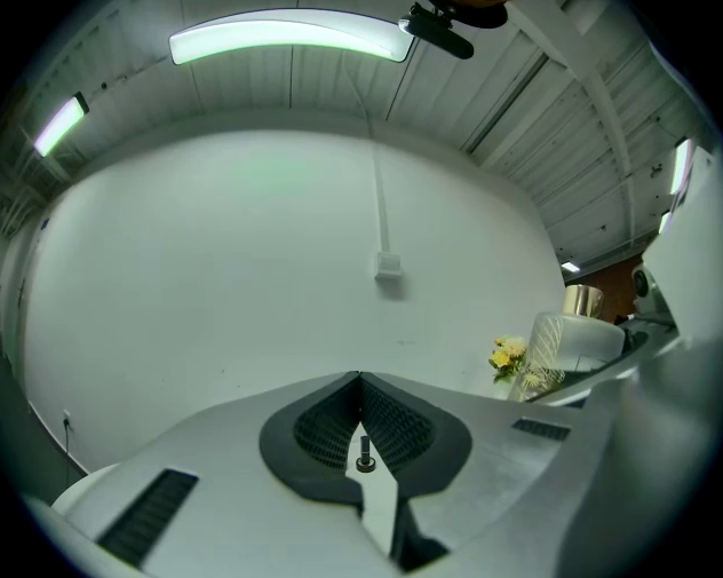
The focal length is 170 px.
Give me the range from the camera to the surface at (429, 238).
~71.4 centimetres
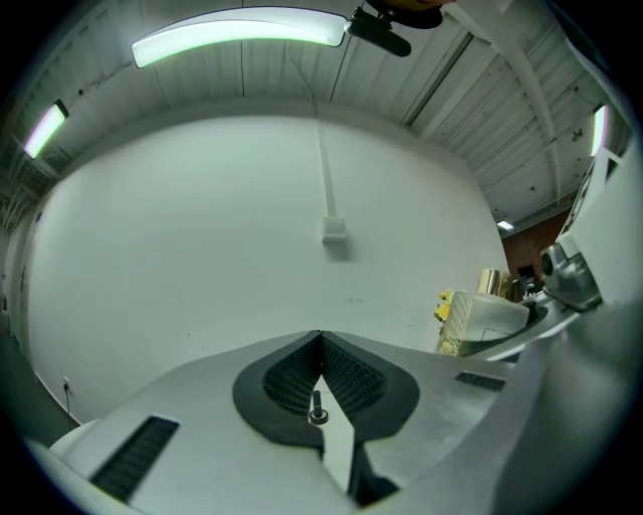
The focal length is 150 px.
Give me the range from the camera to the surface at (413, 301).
~58.0 centimetres
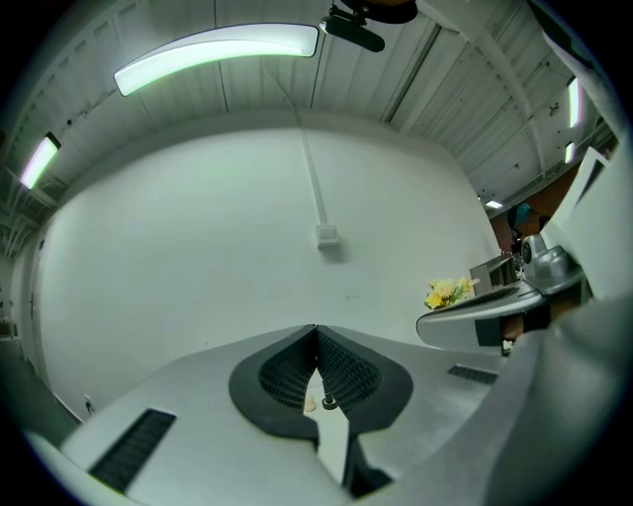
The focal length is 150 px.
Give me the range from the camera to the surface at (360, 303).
~57.0 centimetres
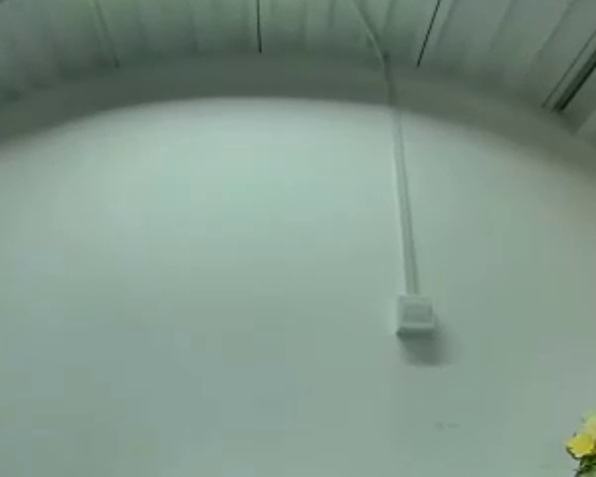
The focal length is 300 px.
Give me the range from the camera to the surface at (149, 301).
~76.3 centimetres
